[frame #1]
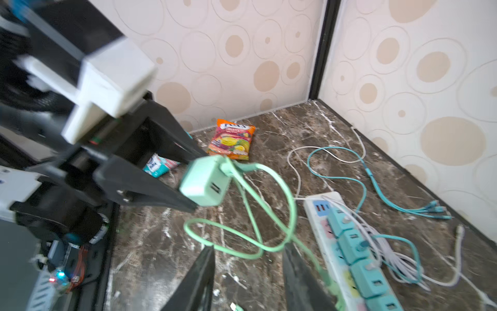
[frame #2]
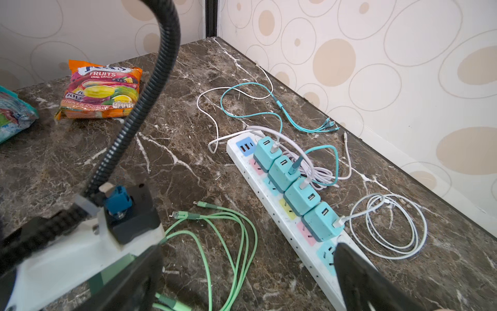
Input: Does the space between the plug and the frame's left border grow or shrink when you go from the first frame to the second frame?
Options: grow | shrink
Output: grow
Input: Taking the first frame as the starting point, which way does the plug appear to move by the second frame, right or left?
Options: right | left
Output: right
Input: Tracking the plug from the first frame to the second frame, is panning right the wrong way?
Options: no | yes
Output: no
